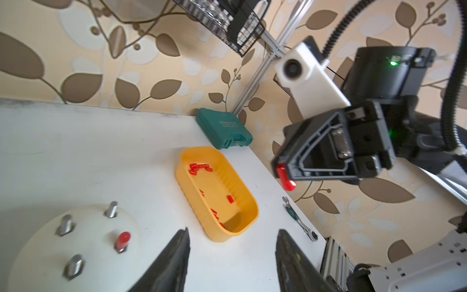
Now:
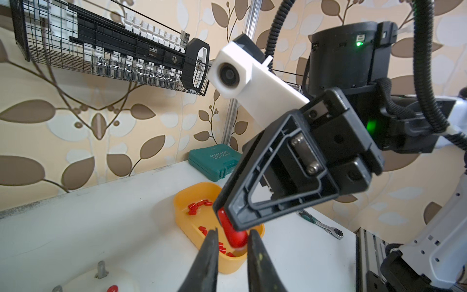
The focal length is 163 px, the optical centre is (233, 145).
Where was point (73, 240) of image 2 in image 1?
[68, 158]
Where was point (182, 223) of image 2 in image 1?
[182, 179]
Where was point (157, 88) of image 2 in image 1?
[192, 25]
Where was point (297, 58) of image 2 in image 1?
[344, 57]
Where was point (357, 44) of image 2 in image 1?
moved
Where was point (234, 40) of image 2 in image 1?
moved
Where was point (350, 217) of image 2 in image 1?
[326, 225]
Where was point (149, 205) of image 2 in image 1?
[151, 149]
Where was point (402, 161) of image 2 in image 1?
[395, 196]
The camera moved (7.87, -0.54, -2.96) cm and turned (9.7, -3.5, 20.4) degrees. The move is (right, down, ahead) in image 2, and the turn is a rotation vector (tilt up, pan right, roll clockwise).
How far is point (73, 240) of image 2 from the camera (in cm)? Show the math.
Same point in image 1: (68, 158)
Lens distortion: small, but non-square pixels can throw off triangulation
Estimated depth ~ 35.1 cm
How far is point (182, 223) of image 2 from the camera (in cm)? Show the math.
Same point in image 1: (182, 179)
Lens distortion: small, but non-square pixels can throw off triangulation
Estimated depth ~ 41.7 cm
